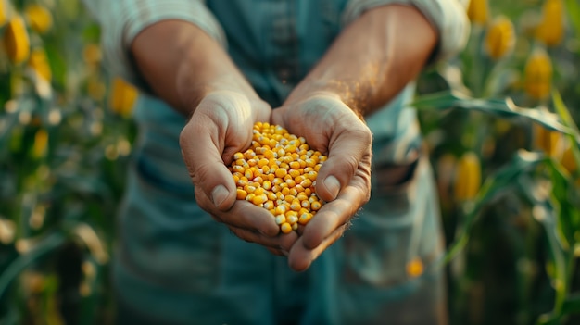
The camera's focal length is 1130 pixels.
measured depth of the spot at (160,277) ... 126.1 cm.
straight-line distance the pile of corn kernels @ (279,175) to the spot at (183,62) ... 16.4 cm.
Distance (the spot at (403,19), the spot at (160,277)) ... 39.1 cm.
measured depth of the pile of corn kernels @ (279,175) ... 102.7 cm.
the spot at (291,112) depth value ... 105.6 cm.
the spot at (183,62) distance to camera ... 110.5 cm.
